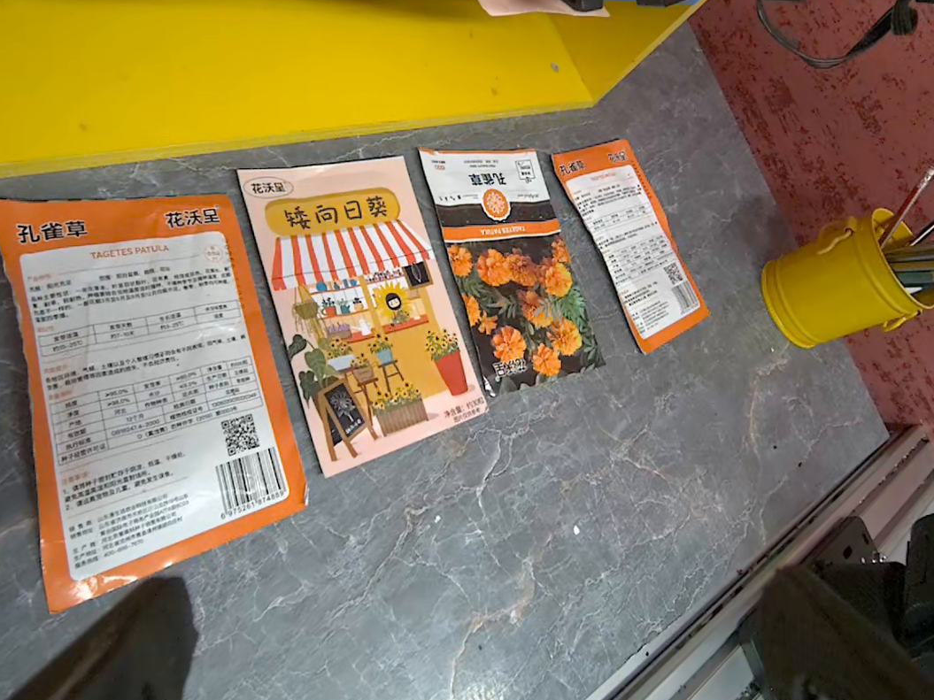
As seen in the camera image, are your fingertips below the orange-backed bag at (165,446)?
Yes.
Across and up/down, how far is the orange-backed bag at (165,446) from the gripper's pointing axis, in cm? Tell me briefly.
Shift 14.5 centimetres left and 11.0 centimetres down.
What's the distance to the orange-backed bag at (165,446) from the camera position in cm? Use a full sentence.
Judging by eye, the orange-backed bag at (165,446) is 27.9 centimetres from the camera.
